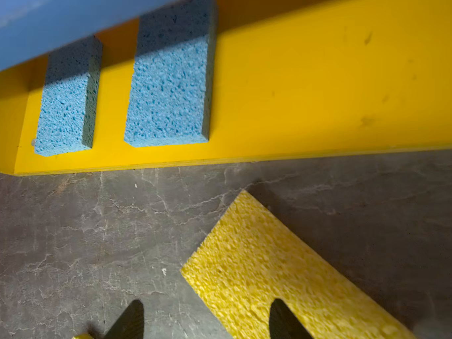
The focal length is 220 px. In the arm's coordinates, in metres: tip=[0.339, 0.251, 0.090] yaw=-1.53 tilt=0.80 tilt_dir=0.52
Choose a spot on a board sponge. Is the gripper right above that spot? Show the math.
Board sponge: pixel (251, 264)
Where the gripper would land: (238, 287)
Offset right in the picture ≈ 0.010 m
Offset up in the picture ≈ 0.014 m
Picture right, in the arm's axes = (cos(yaw), sin(yaw)) = (cos(-1.53), sin(-1.53)) = (0.041, -0.999)
Picture up, in the arm's axes = (-sin(yaw), cos(yaw)) = (0.999, 0.041)
Move = offset right × picture right + offset up × picture up = 0.010 × (0.041, -0.999) + 0.014 × (0.999, 0.041) = (0.014, -0.009) m
New position = tip + move = (0.339, 0.251) + (0.014, -0.009) = (0.353, 0.242) m
Length of the move = √(0.014² + (-0.009)²) = 0.017 m
Lined up (within 0.02 m)? 0.017 < 0.02, so yes
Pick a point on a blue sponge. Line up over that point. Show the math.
Blue sponge: pixel (170, 93)
Where the gripper would land: (238, 287)
Offset right in the picture ≈ -0.047 m
Offset up in the picture ≈ 0.139 m
Picture right, in the arm's axes = (cos(yaw), sin(yaw)) = (cos(-1.53), sin(-1.53)) = (0.041, -0.999)
Picture up, in the arm's axes = (-sin(yaw), cos(yaw)) = (0.999, 0.041)
Move = offset right × picture right + offset up × picture up = -0.047 × (0.041, -0.999) + 0.139 × (0.999, 0.041) = (0.137, 0.053) m
New position = tip + move = (0.339, 0.251) + (0.137, 0.053) = (0.476, 0.304) m
Length of the move = √(0.137² + 0.053²) = 0.147 m
Lined up before moving (within 0.02 m)? 0.147 ≥ 0.02, so no
